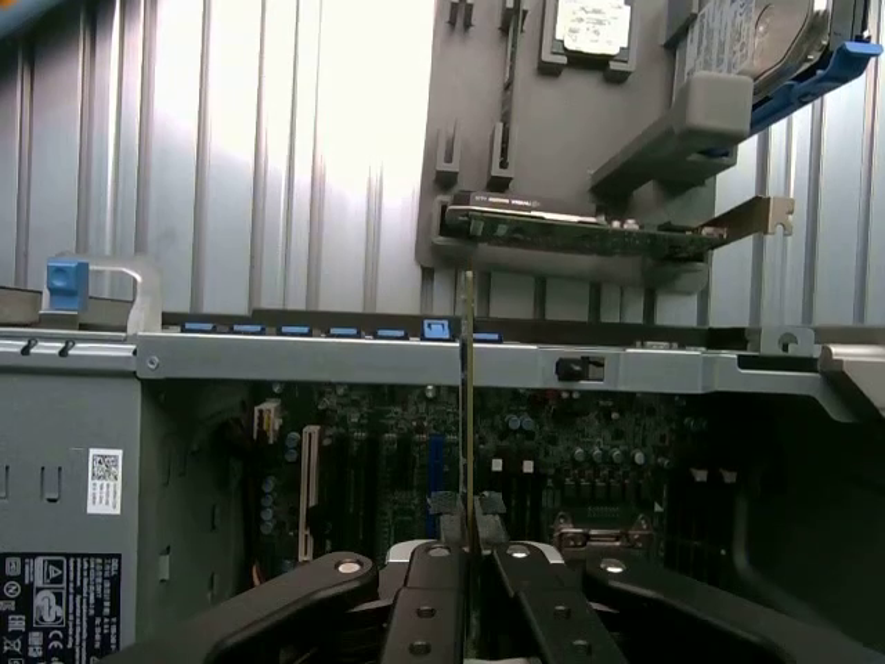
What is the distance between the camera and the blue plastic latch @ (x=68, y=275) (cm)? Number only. 21.3
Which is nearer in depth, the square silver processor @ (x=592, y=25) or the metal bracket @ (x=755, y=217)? metal bracket
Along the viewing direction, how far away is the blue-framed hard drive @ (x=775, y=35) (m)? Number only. 0.263
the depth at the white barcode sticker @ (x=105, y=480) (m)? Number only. 0.214
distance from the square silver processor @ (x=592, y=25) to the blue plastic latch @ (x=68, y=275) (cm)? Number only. 34.4
